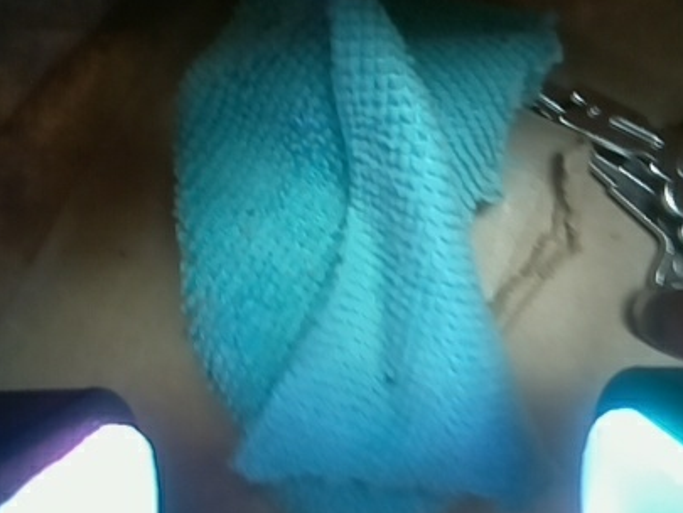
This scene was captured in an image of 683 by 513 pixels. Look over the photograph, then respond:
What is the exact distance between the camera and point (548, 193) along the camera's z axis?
5.11 inches

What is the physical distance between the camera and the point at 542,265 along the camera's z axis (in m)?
0.129

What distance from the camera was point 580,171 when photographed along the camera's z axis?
0.130 metres

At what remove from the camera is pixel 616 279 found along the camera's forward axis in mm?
128

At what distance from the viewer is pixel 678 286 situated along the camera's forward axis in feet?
0.414

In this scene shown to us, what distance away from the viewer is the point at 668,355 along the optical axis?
0.126m

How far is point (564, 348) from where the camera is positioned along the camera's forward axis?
0.128 m

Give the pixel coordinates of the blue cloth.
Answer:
(343, 242)

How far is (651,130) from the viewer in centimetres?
12.6

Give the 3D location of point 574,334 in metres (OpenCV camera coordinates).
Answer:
(0.054, 0.018, 0.128)
